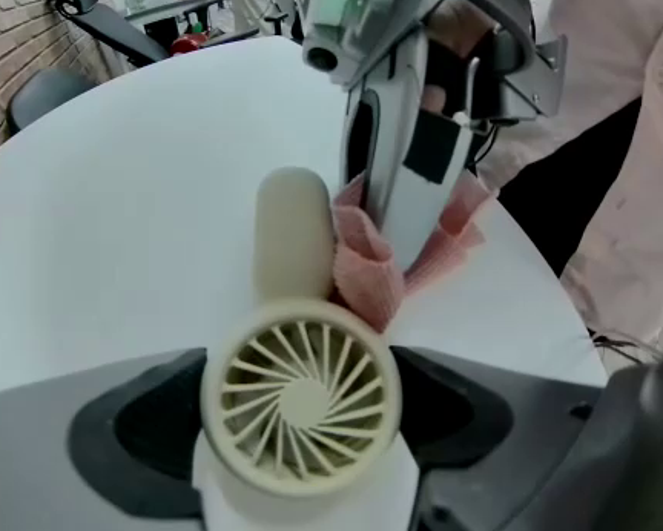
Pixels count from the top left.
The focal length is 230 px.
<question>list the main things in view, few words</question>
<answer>handheld fan, pink cloth, white table, two grippers, chair</answer>
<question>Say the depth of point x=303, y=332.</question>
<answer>92 mm</answer>
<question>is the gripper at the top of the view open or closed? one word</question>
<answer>closed</answer>
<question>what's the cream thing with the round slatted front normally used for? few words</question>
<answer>blowing air to cool someone</answer>
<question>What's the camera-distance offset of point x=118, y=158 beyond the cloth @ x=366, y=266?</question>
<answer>53 mm</answer>
